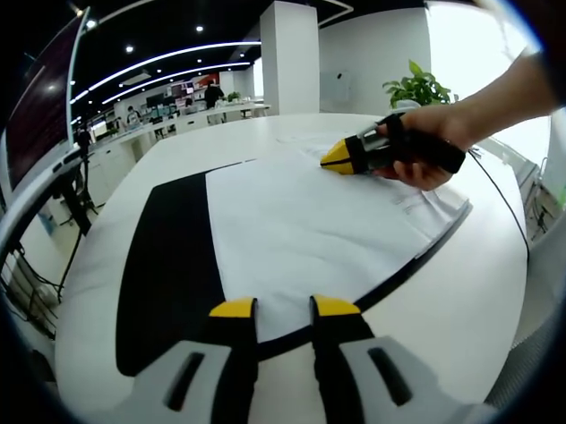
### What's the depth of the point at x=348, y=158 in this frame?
~9 in

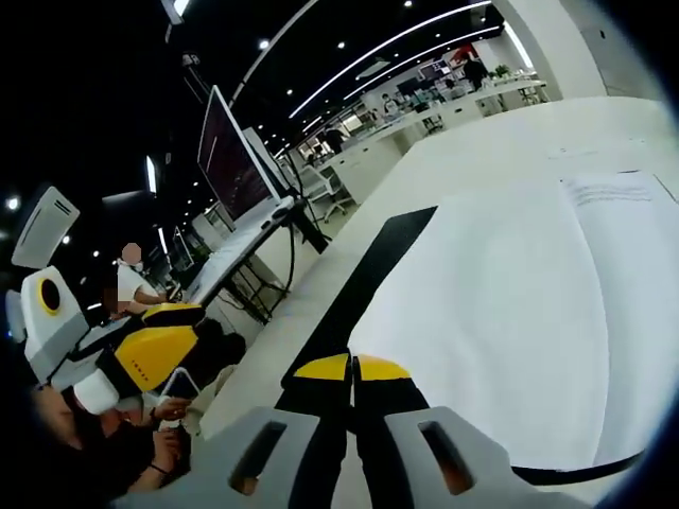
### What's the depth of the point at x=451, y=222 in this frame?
~11 in

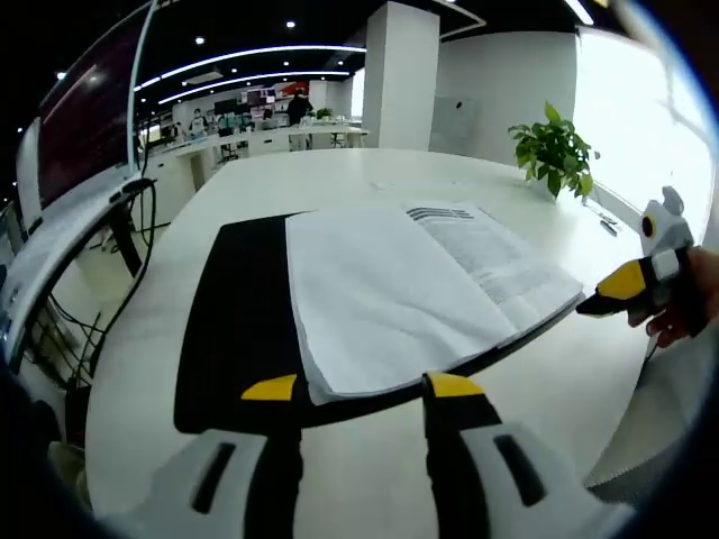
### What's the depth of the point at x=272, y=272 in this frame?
~10 in

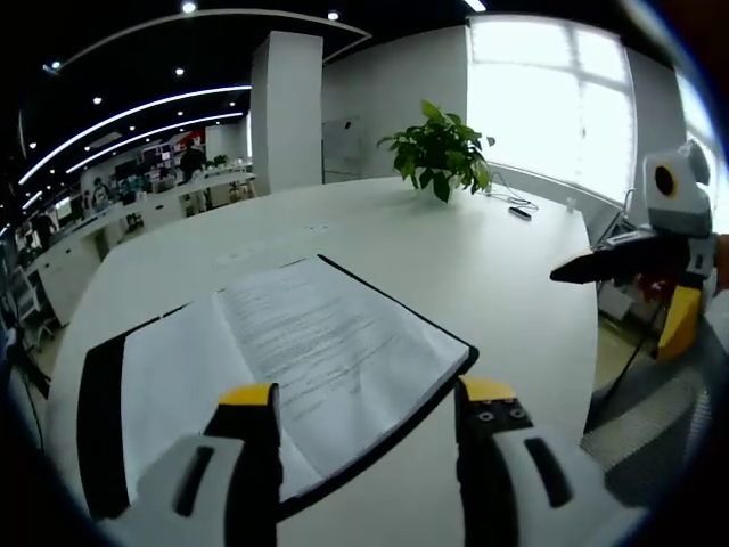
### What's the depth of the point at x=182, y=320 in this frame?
~10 in

